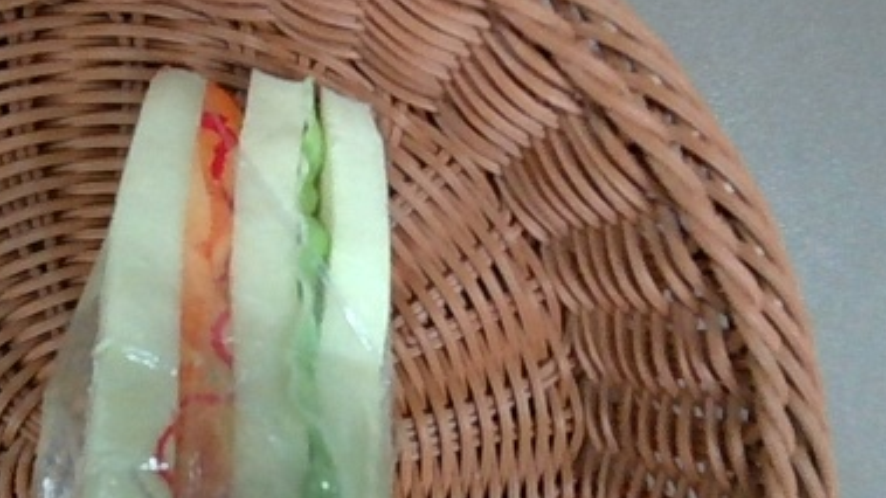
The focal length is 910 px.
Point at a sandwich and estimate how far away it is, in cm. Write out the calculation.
Position in the image: (232, 424)
Edges: (83, 428), (390, 460)
Apparent size = sqrt((390 - 83)**2 + (460 - 428)**2) = 309 px
True size ~ 4.6 cm
Depth = focal length * true size / apparent size = 910 * 4.6 / 309 = 13.5 cm
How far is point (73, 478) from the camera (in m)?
0.147
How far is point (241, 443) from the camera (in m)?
0.133
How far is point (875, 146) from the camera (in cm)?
22.0
